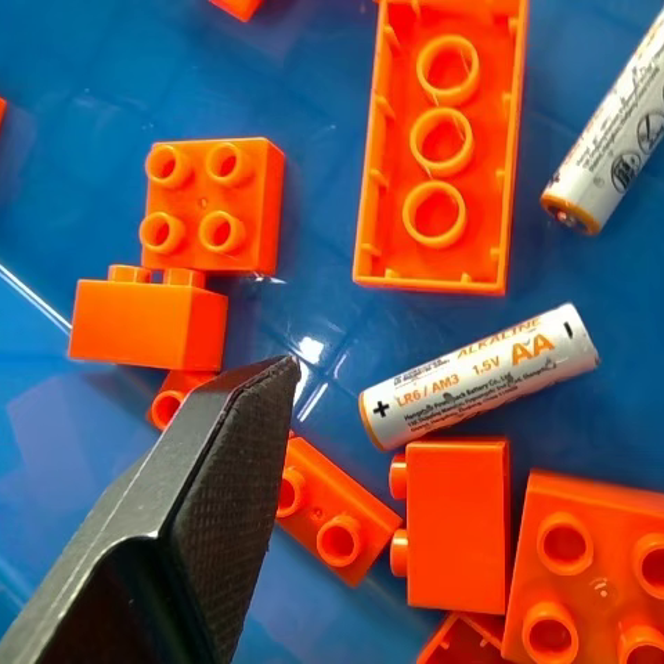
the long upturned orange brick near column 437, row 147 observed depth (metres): 0.12
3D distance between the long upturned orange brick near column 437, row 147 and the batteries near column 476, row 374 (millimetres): 50
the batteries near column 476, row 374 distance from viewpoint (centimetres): 11
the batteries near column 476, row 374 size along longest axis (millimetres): 51
